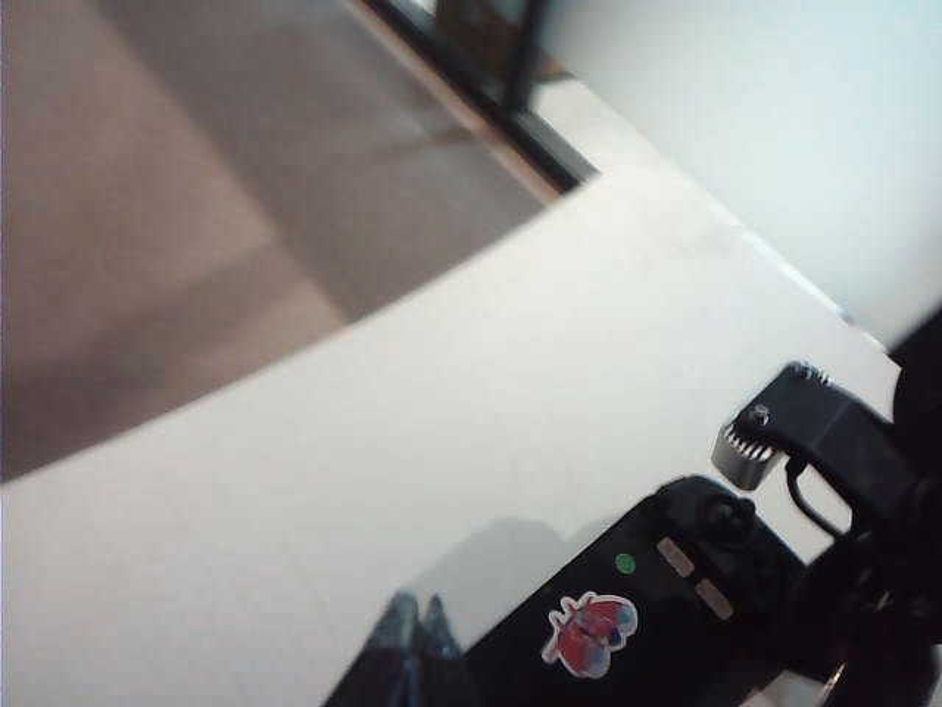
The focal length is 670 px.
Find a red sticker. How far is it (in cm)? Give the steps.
Pixel: (589, 637)
Edge pixels: (582, 677), (597, 593)
Span in pixels = sqrt((597 - 582)^2 + (677 - 593)^2) = 85 px
Actual span ≈ 3.7 cm
Distance = focal length * actual span / span in pixels = 670 * 3.7 / 85 = 29.2 cm
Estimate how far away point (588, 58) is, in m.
1.317
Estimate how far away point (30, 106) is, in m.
1.256
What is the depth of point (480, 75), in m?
1.545
